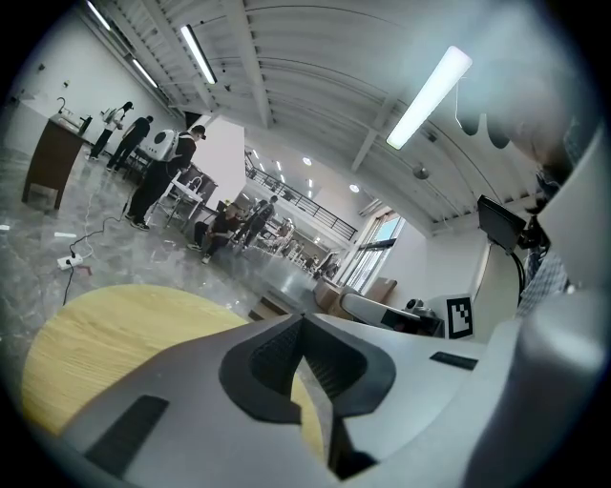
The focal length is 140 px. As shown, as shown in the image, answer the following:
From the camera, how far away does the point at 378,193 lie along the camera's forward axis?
2.232 metres

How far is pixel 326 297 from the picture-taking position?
109.97 inches

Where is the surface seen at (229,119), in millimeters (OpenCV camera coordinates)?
(-1613, -2777, 2402)

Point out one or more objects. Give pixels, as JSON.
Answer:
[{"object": "table", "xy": [106, 344]}]

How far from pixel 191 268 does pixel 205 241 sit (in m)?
0.645

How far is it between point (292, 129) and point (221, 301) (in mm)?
3057

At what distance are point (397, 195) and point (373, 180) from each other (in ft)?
1.668

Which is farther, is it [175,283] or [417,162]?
[417,162]

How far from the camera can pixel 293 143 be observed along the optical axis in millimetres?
2299

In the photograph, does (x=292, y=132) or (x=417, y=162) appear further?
(x=292, y=132)

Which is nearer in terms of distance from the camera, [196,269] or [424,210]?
[196,269]

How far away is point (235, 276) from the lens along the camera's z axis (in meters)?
2.273

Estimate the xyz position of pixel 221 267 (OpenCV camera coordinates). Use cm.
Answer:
(-139.0, 39.6, 226.7)

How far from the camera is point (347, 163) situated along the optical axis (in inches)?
88.30

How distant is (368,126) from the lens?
127.8 cm

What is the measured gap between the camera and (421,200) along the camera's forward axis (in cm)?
196.3

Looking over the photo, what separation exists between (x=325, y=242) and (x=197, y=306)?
484.6 centimetres

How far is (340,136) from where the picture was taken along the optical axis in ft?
6.229
